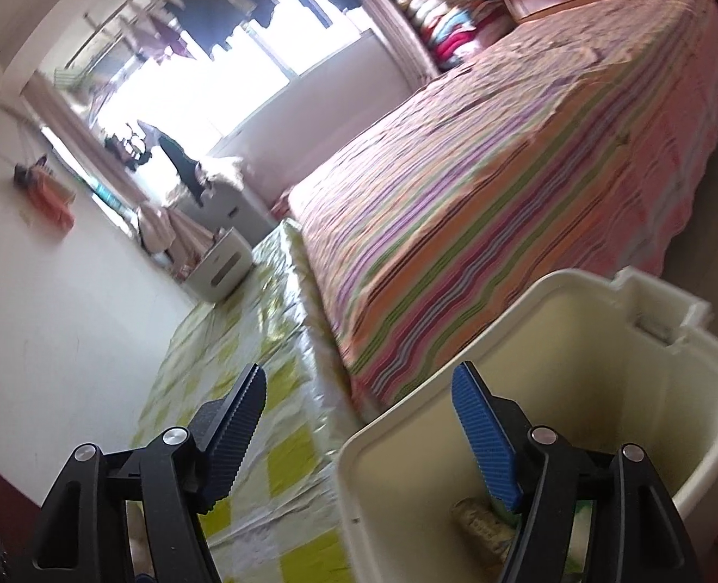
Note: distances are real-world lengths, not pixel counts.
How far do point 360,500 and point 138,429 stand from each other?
0.673m

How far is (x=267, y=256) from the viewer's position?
2.773 ft

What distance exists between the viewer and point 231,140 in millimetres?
2404

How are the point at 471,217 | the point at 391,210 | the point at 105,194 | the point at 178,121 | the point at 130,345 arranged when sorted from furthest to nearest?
the point at 178,121 → the point at 105,194 → the point at 130,345 → the point at 391,210 → the point at 471,217

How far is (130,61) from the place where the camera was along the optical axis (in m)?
1.611

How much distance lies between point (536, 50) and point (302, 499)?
47.19 inches

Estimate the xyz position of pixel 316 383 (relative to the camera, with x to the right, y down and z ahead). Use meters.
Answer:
(-0.040, 0.088, 0.310)

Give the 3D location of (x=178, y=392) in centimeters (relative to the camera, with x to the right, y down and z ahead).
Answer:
(-35.4, 20.0, 56.8)

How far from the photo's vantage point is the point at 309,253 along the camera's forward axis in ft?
2.282

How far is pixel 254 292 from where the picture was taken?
0.688 m

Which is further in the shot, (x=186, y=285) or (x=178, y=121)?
(x=178, y=121)

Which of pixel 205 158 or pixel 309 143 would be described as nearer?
pixel 205 158

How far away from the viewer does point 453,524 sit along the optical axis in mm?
243

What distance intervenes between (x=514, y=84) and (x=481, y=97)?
3.70 inches

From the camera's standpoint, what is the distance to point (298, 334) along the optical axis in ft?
1.329

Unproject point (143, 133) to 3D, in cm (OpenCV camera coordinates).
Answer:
(-131.4, -96.5, 156.6)

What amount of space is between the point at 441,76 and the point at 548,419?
1755mm

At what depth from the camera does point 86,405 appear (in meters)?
0.691

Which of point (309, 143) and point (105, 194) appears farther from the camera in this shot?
point (309, 143)

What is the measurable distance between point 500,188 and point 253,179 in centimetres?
256.8

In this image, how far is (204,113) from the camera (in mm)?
2271

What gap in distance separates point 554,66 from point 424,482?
78.8 centimetres

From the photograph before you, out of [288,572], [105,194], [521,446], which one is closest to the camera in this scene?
[521,446]
